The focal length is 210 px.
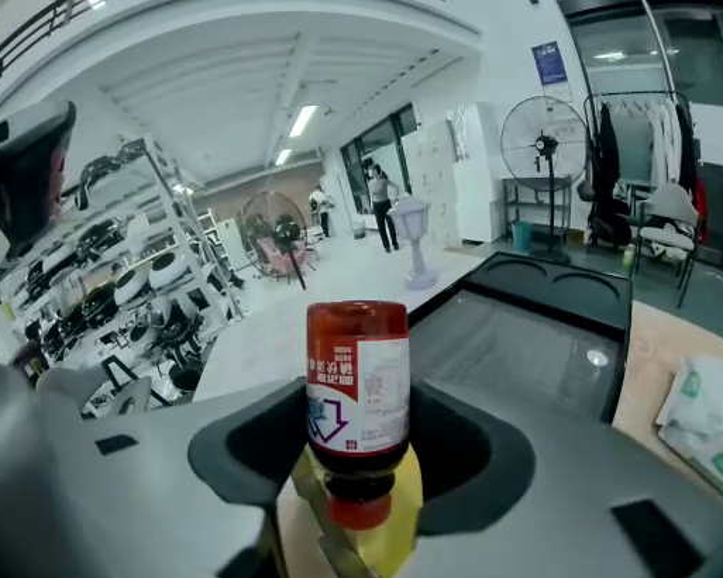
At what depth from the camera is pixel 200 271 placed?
46.05 inches

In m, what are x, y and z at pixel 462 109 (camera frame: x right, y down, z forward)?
(1.249, -2.169, 1.963)

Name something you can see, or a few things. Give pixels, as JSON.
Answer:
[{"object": "bottle", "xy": [360, 398]}, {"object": "yellow box", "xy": [406, 519]}]

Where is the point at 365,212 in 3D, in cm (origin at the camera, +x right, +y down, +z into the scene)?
(13.0, -227.2, 606.6)

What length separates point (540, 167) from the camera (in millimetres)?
1765

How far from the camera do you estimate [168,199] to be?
0.956m

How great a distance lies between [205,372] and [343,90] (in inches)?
165.81

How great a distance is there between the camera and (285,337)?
407mm

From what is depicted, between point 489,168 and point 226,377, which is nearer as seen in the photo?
point 226,377

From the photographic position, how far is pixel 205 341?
1294 millimetres

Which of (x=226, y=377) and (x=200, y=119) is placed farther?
(x=200, y=119)

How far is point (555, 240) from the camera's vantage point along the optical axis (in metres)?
1.865

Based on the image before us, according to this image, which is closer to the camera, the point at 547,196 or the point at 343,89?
the point at 547,196

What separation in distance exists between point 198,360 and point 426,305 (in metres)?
1.738

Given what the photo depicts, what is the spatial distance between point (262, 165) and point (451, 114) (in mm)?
4979

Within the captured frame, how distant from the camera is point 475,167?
2.146 metres

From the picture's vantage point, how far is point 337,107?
3411 mm

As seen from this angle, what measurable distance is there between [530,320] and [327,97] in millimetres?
4313
